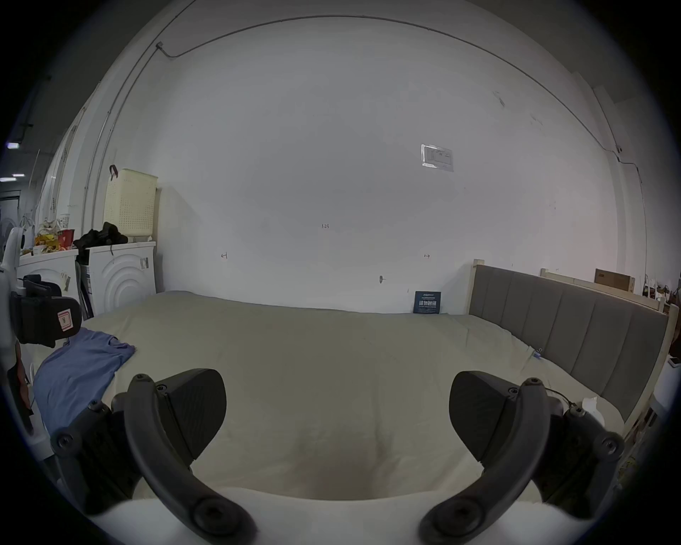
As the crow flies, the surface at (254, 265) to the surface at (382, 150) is 1.035 m.
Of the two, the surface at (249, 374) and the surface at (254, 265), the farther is the surface at (254, 265).
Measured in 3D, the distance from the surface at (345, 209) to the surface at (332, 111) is 0.675 m.
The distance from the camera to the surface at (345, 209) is 1.101 m.
